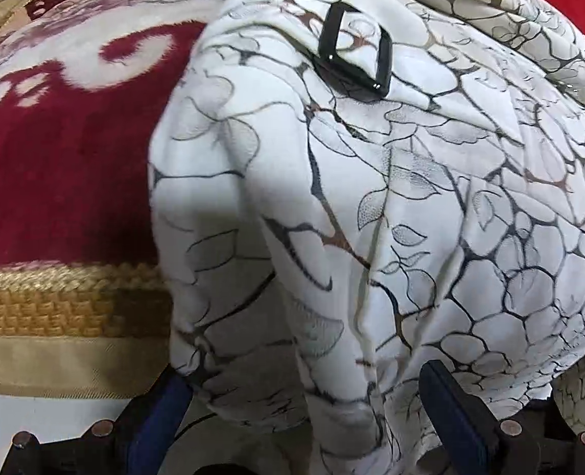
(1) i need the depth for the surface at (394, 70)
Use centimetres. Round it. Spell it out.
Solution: ten centimetres
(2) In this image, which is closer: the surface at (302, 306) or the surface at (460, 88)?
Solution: the surface at (302, 306)
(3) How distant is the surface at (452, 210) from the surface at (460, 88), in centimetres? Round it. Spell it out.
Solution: five centimetres
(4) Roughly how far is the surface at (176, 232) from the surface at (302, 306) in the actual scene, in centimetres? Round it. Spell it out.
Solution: four centimetres
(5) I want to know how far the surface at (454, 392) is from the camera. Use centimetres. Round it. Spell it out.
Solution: seven centimetres
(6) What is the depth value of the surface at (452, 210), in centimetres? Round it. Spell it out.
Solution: nine centimetres
